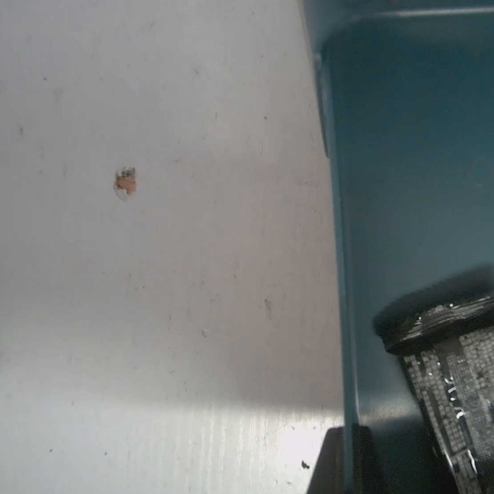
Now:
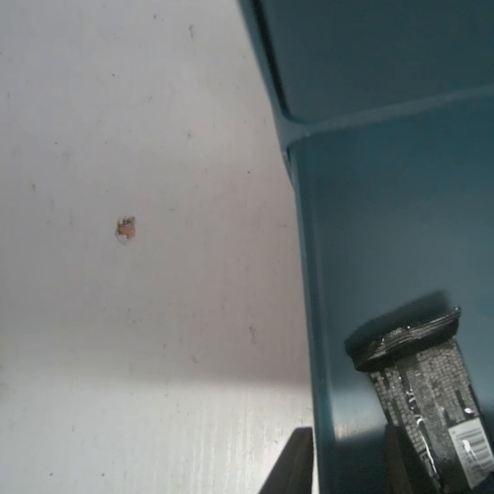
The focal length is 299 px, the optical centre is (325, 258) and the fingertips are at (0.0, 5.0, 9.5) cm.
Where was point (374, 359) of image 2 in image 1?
[408, 340]
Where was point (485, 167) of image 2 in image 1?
out of view
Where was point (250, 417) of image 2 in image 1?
[264, 400]
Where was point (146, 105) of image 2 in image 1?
[146, 33]
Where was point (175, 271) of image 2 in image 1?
[181, 233]
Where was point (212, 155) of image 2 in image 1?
[223, 96]
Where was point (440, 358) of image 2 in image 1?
[488, 343]
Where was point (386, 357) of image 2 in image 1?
[423, 339]
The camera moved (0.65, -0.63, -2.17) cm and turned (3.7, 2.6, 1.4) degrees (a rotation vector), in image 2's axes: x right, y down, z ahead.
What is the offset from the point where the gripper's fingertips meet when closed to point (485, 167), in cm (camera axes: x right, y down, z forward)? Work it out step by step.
In image 1: out of view, so can't triangulate
Depth ≈ 13.6 cm
Right of the camera ≈ 7.2 cm
Down from the camera ≈ -3.9 cm
From the fingertips = (right, down, depth) - fingertips = (7.2, -3.9, 13.6) - (0.0, 5.0, 9.5) = (7.2, -8.9, 4.1) cm
Between the fingers? no
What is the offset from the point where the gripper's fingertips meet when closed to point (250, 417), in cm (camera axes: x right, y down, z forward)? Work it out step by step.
In image 1: (264, 400)
Lens distortion: small, but non-square pixels can throw off triangulation
Depth ≈ 14.5 cm
Right of the camera ≈ -3.7 cm
Down from the camera ≈ 7.3 cm
From the fingertips = (right, down, depth) - fingertips = (-3.7, 7.3, 14.5) - (0.0, 5.0, 9.5) = (-3.7, 2.3, 5.0) cm
Between the fingers? no
